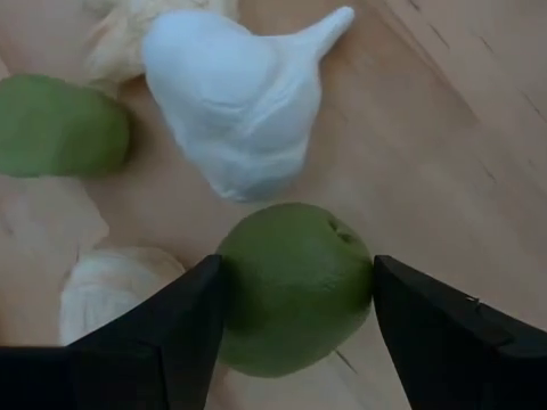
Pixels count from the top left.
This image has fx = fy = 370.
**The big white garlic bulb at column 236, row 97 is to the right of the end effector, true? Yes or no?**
No

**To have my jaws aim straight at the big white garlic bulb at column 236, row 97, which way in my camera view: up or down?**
Up

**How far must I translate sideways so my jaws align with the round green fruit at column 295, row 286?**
0.003m to the left

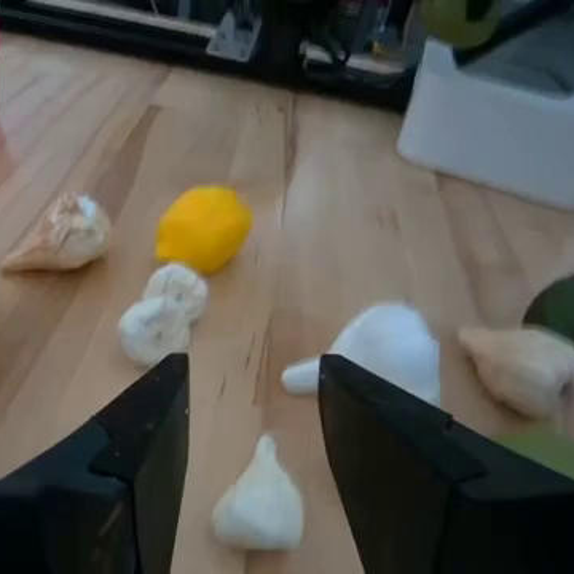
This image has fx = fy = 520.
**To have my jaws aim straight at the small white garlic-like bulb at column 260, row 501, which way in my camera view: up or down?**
Down

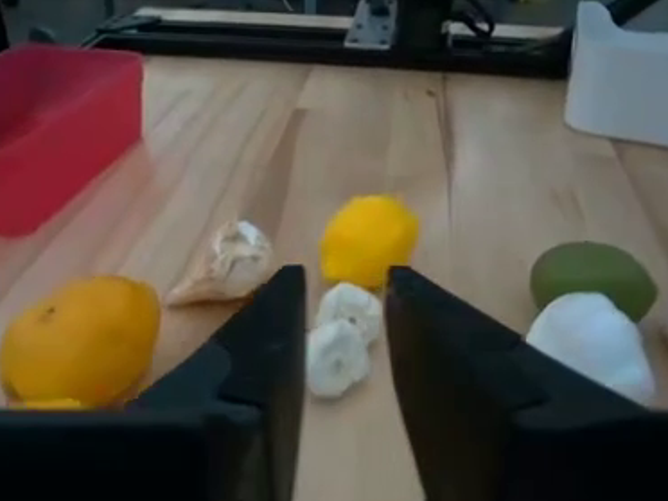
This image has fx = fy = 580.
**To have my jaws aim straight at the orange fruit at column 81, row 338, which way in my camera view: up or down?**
Down

